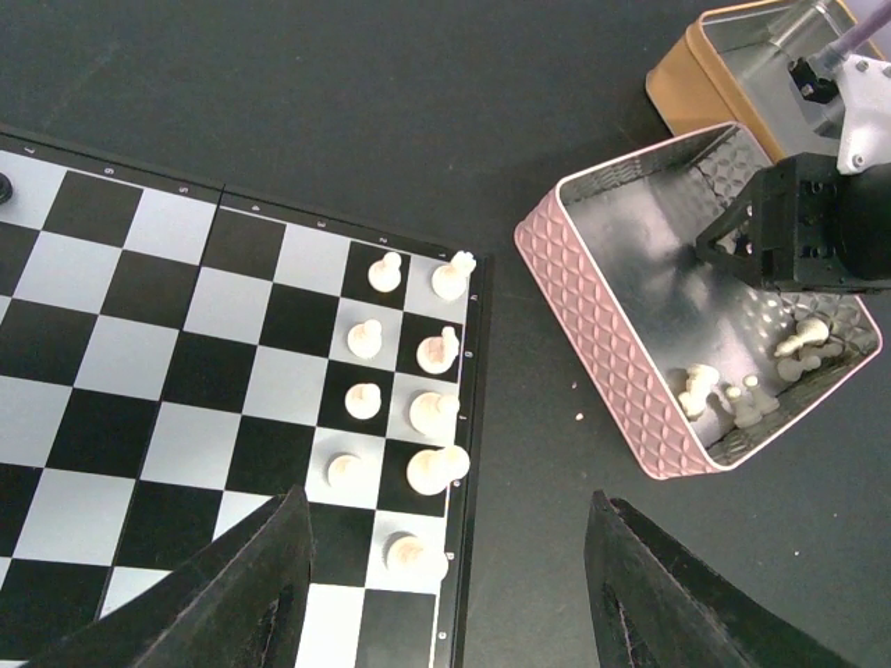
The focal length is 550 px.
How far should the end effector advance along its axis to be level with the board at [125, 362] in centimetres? ~12.3 centimetres
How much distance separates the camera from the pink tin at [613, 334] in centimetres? ~27.4 centimetres
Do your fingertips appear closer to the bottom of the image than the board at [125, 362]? yes
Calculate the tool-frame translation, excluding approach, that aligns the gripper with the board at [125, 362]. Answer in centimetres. 13.4 centimetres to the left, then 3.4 centimetres down
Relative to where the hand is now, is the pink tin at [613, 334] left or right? right
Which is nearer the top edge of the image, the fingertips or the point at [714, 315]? the point at [714, 315]
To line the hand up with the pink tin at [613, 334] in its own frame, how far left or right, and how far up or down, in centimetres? 8.0 centimetres to the right, then 4.6 centimetres down
